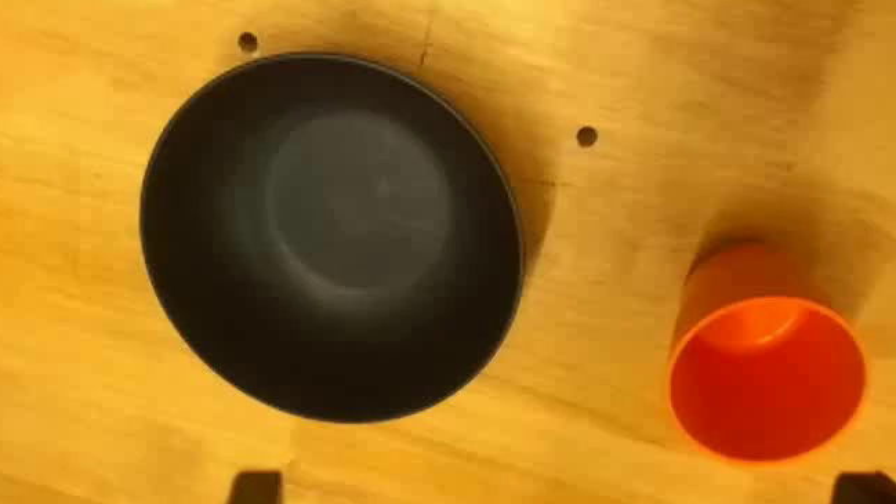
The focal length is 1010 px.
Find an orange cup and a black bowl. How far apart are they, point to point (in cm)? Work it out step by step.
Orange cup: at (769, 373), depth ≈ 45.7 cm
Black bowl: at (327, 200), depth ≈ 49.9 cm
Offset across the image ≈ 21.9 cm
Depth offset = 49.9 - 45.7 = 4.2 cm
Distance = √(offset across the image² + depth offset²) = √(21.9² + 4.2²) = 22.3 cm
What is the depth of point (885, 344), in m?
0.474
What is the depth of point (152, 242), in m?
0.476
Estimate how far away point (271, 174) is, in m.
0.498
